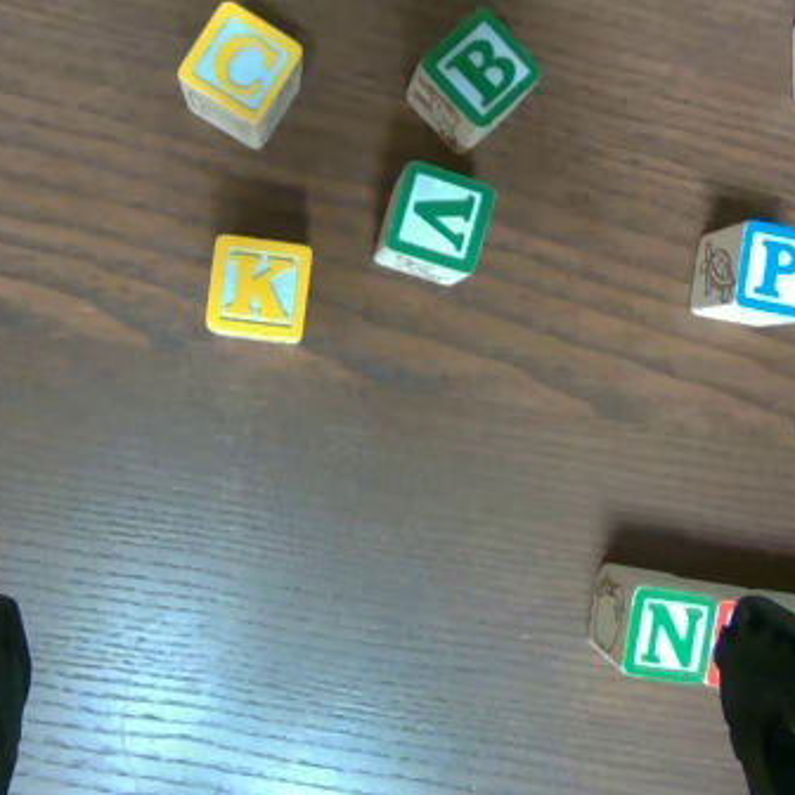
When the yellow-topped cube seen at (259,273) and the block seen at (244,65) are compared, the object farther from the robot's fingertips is the block.
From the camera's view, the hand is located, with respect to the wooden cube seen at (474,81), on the left.
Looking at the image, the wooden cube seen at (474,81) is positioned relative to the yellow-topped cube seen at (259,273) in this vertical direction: up.
